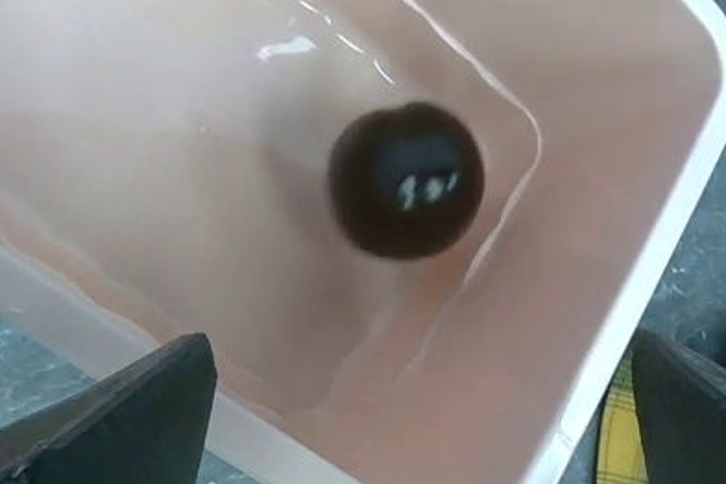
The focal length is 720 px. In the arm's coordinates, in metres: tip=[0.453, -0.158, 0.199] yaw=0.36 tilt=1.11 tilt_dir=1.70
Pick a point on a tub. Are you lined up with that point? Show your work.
Tub: at (697, 15)
Spot straight below the gripper: (247, 371)
Error right in the image ≈ 0.122 m
Error up in the image ≈ 0.119 m
Image right, in the arm's axes = (cos(yaw), sin(yaw)) = (cos(0.36), sin(0.36)) = (0.936, 0.352)
Image up, in the arm's axes = (-sin(yaw), cos(yaw)) = (-0.352, 0.936)
Move = error right × image right + error up × image up = 0.122 × (0.936, 0.352) + 0.119 × (-0.352, 0.936) = (0.072, 0.154) m
Goal = tip + move = (0.453, -0.158) + (0.072, 0.154) = (0.525, -0.004) m
Distance to move = √(0.072² + 0.154²) = 0.170 m
Lined up (within 0.02 m)? 0.170 ≥ 0.02, so no
